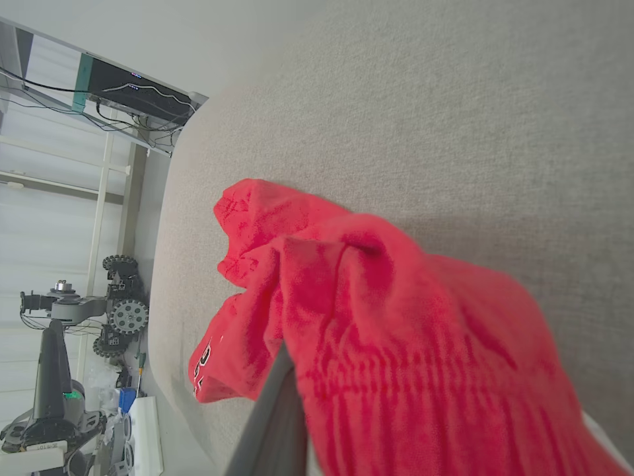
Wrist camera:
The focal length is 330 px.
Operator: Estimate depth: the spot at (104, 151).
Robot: 222.1 cm
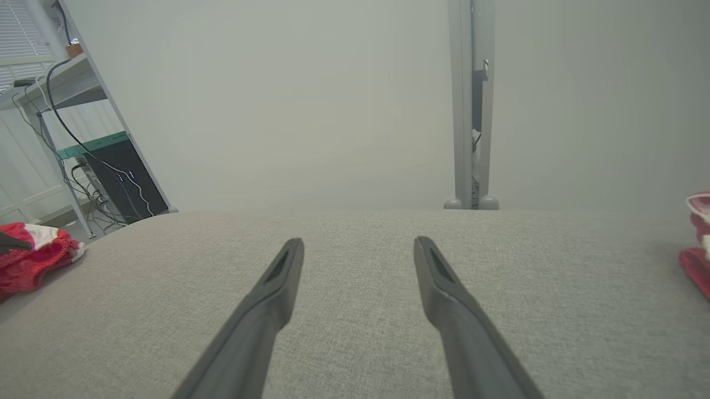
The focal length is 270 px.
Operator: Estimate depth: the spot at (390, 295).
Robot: 19.8 cm
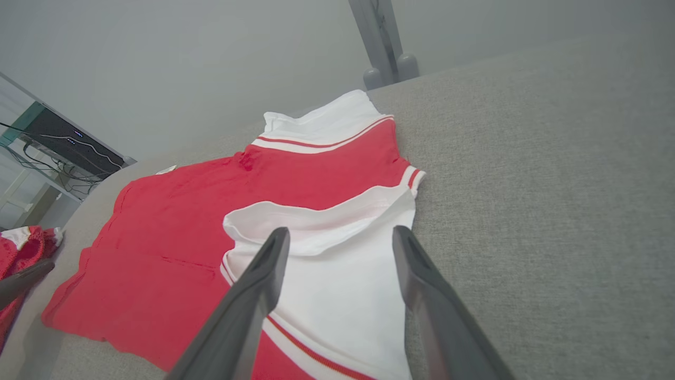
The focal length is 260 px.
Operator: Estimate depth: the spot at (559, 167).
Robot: 15.3 cm
